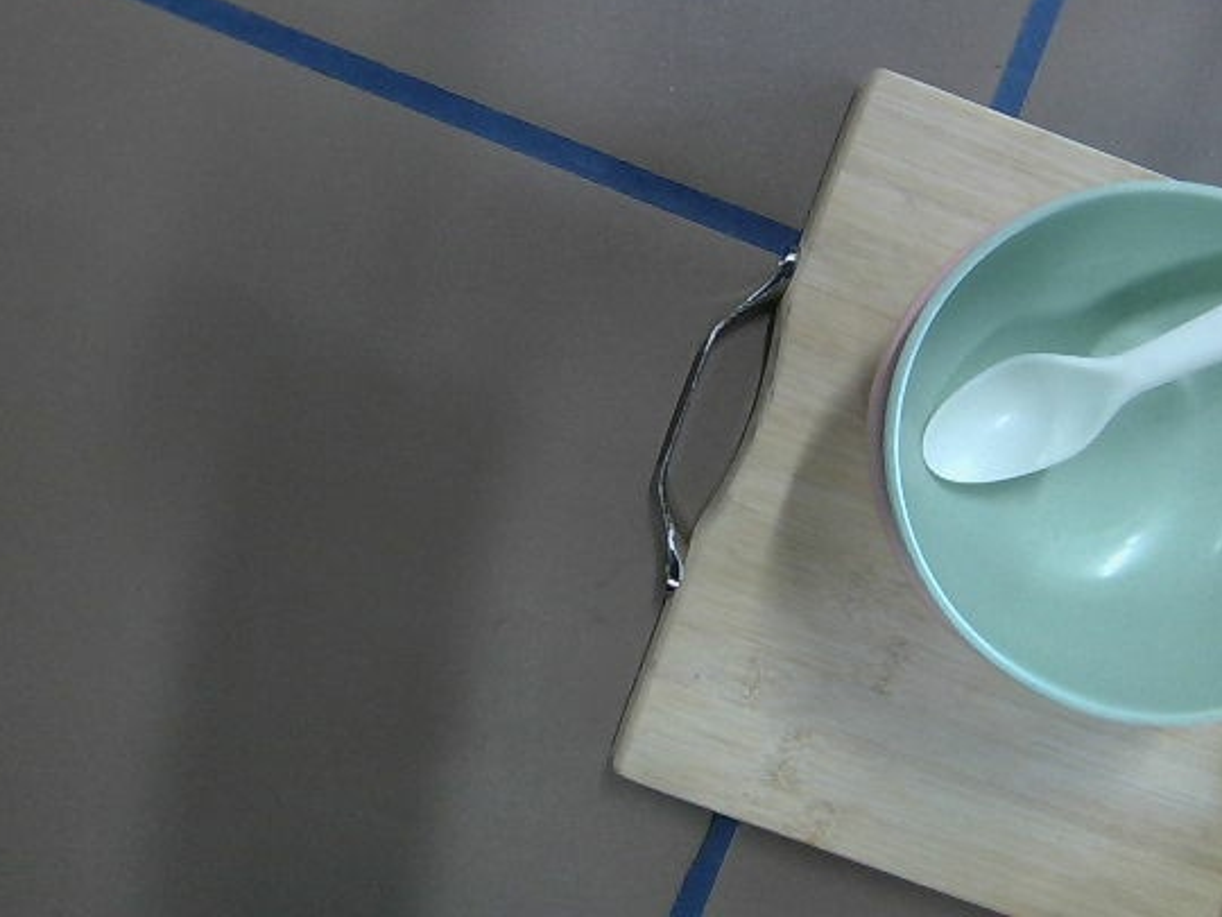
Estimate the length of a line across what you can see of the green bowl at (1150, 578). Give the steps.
Actual size ≈ 13.2 cm
Edges: (1111, 189), (1111, 716)
Size in the image = 716 − 189 = 527 px
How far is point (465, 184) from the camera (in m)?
0.34
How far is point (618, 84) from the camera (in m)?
0.34
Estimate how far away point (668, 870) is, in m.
0.34
